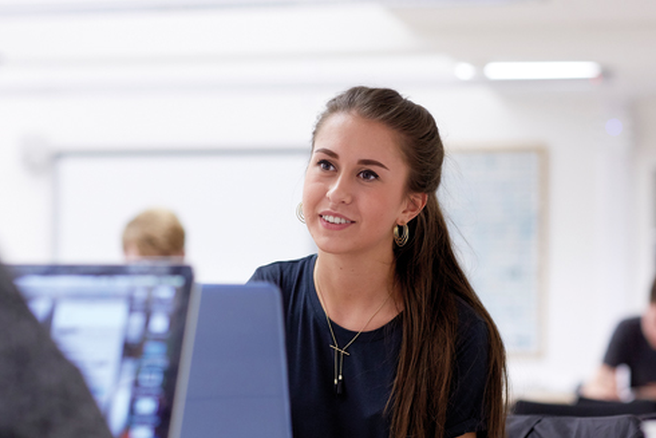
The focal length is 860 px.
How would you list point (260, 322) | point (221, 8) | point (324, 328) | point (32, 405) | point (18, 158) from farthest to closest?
point (18, 158) → point (221, 8) → point (324, 328) → point (260, 322) → point (32, 405)

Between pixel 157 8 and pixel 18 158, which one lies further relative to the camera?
pixel 18 158

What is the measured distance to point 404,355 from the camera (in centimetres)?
159

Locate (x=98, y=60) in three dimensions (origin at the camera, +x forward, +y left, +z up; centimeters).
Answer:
(649, 174, 120)

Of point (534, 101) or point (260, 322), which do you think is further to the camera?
point (534, 101)

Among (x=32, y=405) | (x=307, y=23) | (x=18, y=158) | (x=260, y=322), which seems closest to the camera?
(x=32, y=405)

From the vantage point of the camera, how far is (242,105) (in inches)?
260

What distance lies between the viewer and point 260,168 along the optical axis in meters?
6.58

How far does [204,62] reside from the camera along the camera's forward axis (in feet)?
20.8

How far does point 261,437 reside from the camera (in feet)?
3.91

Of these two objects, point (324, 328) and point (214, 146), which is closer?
point (324, 328)

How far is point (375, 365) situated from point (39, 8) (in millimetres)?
3514

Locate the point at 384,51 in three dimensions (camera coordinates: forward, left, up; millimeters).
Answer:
(5680, -377, 1110)

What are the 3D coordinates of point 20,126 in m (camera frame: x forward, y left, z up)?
(7.03, 2.52, 0.76)

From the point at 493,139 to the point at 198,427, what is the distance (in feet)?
17.4

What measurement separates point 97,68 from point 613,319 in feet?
13.9

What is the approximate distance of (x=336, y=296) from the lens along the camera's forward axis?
1738mm

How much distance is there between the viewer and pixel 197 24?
20.7 feet

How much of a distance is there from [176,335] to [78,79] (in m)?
6.18

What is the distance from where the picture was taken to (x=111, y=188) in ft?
22.2

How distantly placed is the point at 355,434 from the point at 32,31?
5919 millimetres

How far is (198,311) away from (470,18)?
3.32 meters

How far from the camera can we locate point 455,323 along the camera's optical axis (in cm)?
167
